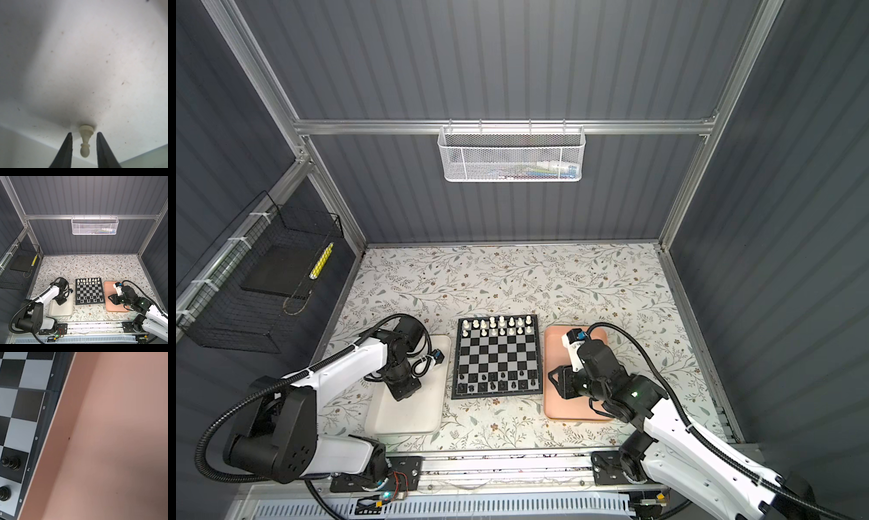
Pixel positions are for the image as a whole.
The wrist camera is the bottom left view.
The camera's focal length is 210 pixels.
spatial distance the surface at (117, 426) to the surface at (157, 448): 3.2 cm
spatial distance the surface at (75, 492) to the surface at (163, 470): 6.6 cm
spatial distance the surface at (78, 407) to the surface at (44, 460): 6.0 cm
